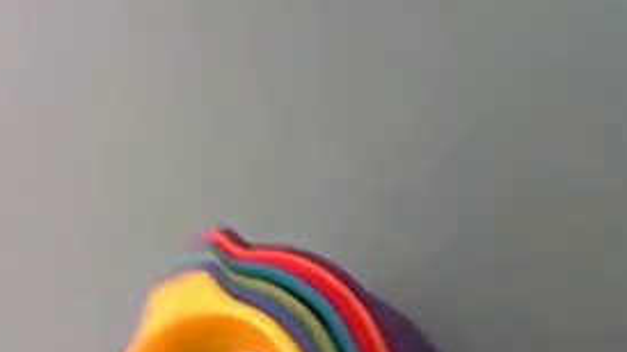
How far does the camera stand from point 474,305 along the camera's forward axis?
8.09 inches

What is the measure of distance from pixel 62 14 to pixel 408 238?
197mm

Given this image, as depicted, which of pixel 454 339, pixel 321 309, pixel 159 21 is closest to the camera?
pixel 321 309

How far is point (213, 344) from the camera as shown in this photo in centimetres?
16.6

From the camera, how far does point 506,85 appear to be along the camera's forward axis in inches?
8.78

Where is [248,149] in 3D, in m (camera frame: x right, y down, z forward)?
(-0.022, -0.008, 0.262)

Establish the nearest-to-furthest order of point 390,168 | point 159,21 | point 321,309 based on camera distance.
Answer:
point 321,309 → point 390,168 → point 159,21

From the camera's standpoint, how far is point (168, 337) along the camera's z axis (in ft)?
0.551

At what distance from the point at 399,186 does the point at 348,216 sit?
19 millimetres

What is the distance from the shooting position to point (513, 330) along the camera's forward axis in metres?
0.198

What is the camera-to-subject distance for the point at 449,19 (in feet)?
0.788

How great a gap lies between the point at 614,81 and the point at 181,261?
5.97 inches

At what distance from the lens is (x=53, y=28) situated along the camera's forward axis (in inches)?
13.19

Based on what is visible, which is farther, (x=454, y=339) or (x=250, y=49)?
(x=250, y=49)

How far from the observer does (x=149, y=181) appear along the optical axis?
0.919 ft

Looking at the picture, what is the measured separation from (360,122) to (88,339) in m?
0.128

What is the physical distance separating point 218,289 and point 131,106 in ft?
0.493

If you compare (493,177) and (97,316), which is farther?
(97,316)

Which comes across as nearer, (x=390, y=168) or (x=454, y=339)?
(x=454, y=339)

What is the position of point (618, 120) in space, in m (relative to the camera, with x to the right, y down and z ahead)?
(0.084, -0.015, 0.203)

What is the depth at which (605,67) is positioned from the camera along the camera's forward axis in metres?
0.210

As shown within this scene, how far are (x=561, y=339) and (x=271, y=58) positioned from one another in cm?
14.1

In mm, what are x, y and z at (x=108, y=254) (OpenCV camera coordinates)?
(-76, 30, 279)
